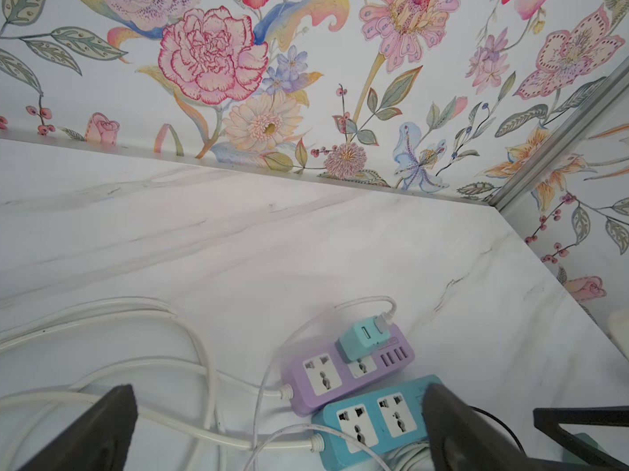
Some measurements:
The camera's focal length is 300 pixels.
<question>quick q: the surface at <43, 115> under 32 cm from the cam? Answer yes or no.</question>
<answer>No.</answer>
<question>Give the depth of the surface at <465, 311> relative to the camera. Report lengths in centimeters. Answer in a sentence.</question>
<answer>In this image, the depth of the surface at <465, 311> is roughly 49.9 cm.</answer>
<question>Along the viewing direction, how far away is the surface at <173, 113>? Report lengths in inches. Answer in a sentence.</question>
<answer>From the lens, the surface at <173, 113> is about 18.4 in away.</answer>
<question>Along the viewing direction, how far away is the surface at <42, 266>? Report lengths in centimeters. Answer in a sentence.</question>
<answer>The distance from the camera to the surface at <42, 266> is 29.1 cm.</answer>
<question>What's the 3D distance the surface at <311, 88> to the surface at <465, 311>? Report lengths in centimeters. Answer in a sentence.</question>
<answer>distance from the surface at <311, 88> to the surface at <465, 311> is roughly 42.1 cm</answer>
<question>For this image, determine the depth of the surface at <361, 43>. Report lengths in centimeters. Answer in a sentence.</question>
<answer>The z-distance from the camera to the surface at <361, 43> is 47.7 cm.</answer>
